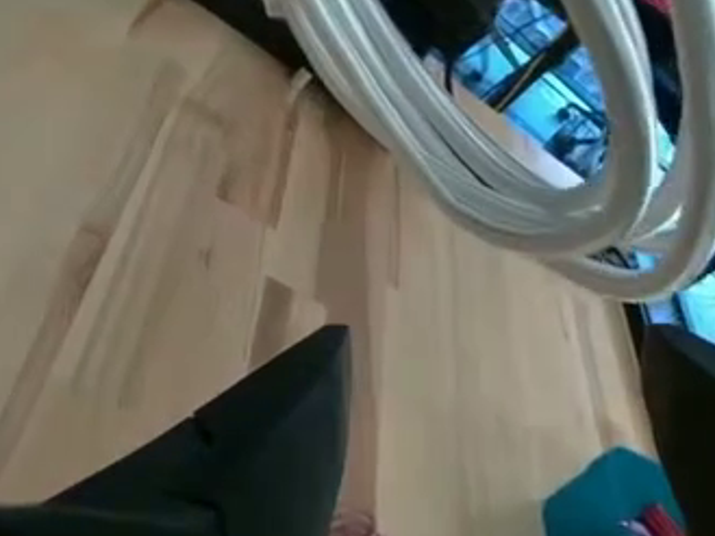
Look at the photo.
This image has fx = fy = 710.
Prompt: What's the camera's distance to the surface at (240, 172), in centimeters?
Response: ~46.2cm.

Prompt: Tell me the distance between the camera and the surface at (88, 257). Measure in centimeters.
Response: ~35.7cm.

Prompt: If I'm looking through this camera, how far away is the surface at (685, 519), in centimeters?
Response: ~9.0cm.

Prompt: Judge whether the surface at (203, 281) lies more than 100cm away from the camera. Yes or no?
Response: No.

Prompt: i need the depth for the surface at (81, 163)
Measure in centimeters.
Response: ~38.6cm.

